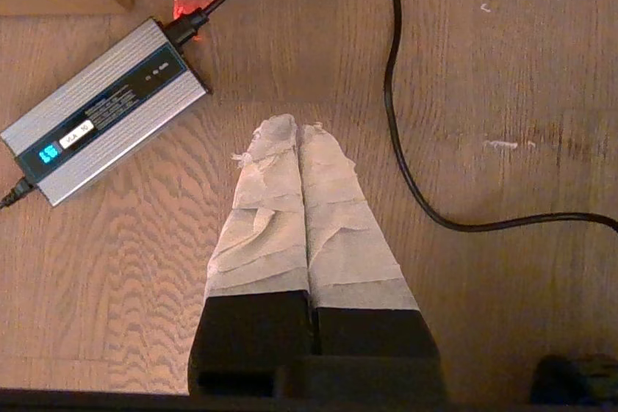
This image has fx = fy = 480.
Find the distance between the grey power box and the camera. I'd estimate 0.506m.
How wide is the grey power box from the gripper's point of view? It measures about 0.100m.
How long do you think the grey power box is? I make the grey power box about 0.212m.
